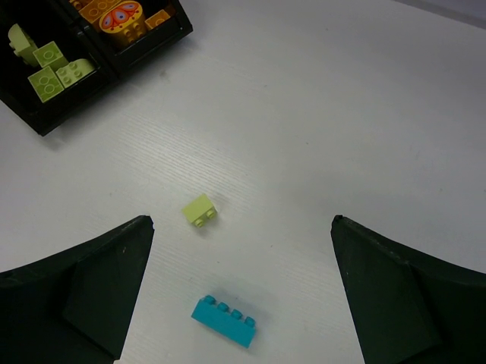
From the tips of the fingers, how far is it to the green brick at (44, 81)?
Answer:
It measures 0.378 m.
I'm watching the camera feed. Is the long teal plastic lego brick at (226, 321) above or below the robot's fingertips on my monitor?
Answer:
The long teal plastic lego brick at (226, 321) appears below the robot's fingertips in the picture.
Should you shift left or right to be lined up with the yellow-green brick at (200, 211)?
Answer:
Confirmed: left.
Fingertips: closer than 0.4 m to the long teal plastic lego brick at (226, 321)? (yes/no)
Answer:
Yes.
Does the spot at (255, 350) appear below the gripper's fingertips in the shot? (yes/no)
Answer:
Yes.
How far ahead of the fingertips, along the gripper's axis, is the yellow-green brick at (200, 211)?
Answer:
0.104 m in the pointing direction.
